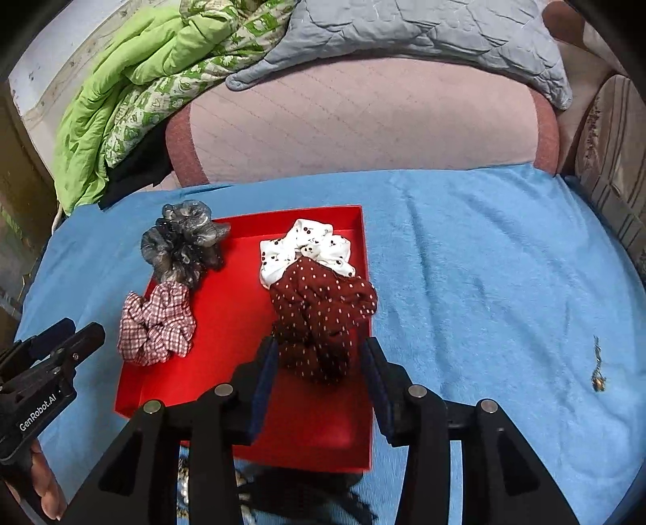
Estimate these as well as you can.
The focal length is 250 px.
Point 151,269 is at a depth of 29 cm.
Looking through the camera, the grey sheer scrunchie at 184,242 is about 23 cm away.
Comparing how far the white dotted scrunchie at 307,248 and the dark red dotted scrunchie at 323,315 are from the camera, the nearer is the dark red dotted scrunchie.
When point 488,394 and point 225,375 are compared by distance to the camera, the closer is point 488,394.
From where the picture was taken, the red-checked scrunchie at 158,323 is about 21 cm away.
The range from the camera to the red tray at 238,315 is 23 cm.
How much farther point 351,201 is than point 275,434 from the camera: 15 cm.
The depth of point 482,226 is 25 cm.
